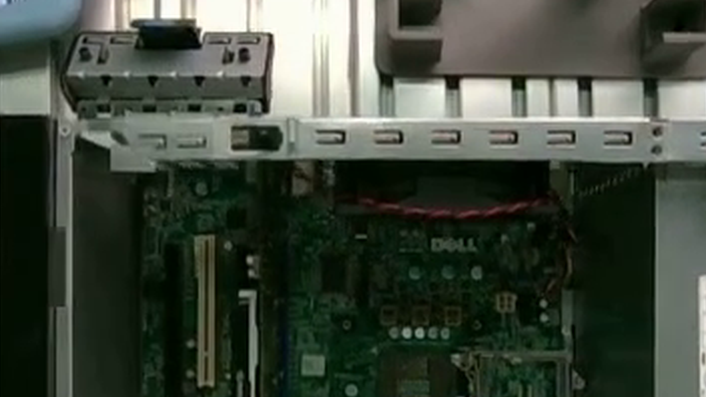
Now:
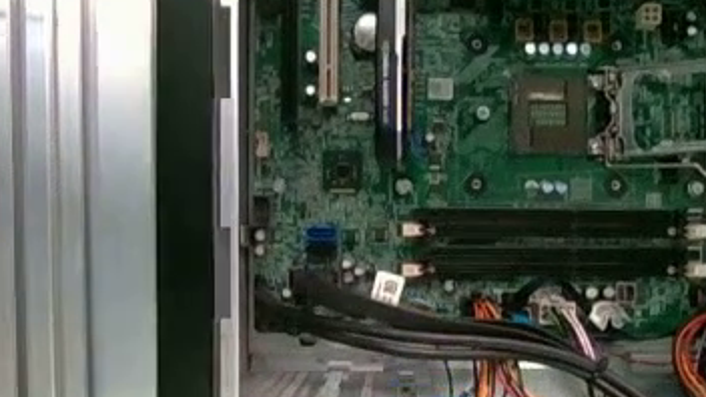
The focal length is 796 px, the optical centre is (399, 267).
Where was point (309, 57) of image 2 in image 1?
[190, 342]
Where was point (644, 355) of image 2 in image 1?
out of view
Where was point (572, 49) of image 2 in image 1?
[433, 332]
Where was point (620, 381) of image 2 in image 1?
out of view
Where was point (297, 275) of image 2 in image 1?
out of view
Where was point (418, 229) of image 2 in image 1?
out of view
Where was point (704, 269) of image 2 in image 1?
out of view
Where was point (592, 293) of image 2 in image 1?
out of view
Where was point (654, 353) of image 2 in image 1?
out of view
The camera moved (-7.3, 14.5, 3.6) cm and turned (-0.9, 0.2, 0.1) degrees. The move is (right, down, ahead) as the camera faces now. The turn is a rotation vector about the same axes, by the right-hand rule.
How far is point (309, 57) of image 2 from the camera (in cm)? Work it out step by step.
Same point in image 1: (190, 342)
Lens distortion: small
Without the rotation = (190, 342) rotated by (0.9, -0.2, -0.1) degrees = (187, 330)
Disparity in y = 330 − 57 = 273 px
Pixels from centre = 330 − 267 = 63 px
Depth = (focal length × move down − pixels from centre × move ahead) ÷ disparity = (796 × 14.5 − 63 × 3.6) ÷ 273 = (11542 − 226.8) ÷ 273 = 11315.2 ÷ 273 = 41.4 cm
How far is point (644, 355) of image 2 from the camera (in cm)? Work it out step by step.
Same point in image 1: out of view, so can't triangulate
Depth by eye ≈ 43.3 cm
